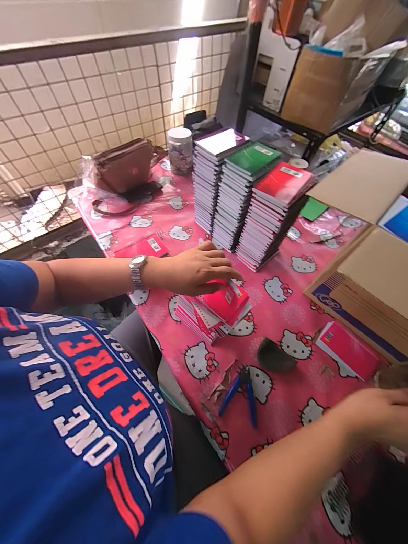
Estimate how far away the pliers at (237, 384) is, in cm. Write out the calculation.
Edges: (244, 365), (256, 428)
Physical span across the line of sight ≈ 15.0 cm
Apparent span = √((256 − 244)² + (428 − 365)²) = 64 px
Focal length ≈ 200 px
Depth = focal length × physical span / apparent span = 200 × 15.0 / 64 = 46.9 cm
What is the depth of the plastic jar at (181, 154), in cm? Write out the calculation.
Edges: (178, 126), (181, 175)
Physical span across the line of sight ≈ 21.7 cm
Apparent span = √((181 − 178)² + (175 − 126)²) = 49 px
Depth = focal length × physical span / apparent span = 200 × 21.7 / 49 = 88.6 cm
